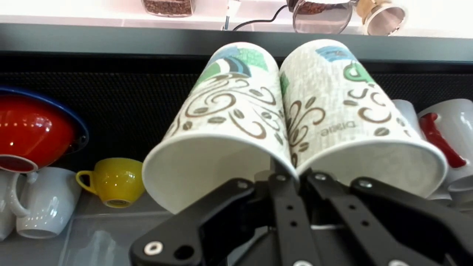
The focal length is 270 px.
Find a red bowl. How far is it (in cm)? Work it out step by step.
Location: (37, 128)
Opposite edges: (37, 99), (37, 170)
Span in pixels = 170 - 99 = 71 px
Actual span ≈ 8.0 cm
Distance = focal length × actual span / span in pixels = 270 × 8.0 / 71 = 30.4 cm
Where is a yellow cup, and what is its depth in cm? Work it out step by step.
Location: (117, 186)
Opposite edges: (108, 158), (112, 207)
Span in pixels = √((112 - 108)² + (207 - 158)²) = 49 px
Actual span ≈ 8.3 cm
Distance = focal length × actual span / span in pixels = 270 × 8.3 / 49 = 45.7 cm
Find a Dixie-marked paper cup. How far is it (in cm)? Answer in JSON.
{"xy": [352, 136], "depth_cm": 13.1}
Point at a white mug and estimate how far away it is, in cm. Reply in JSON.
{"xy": [51, 190], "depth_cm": 43.6}
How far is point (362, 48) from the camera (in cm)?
31.4
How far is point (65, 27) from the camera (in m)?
0.281
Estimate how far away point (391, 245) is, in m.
0.076
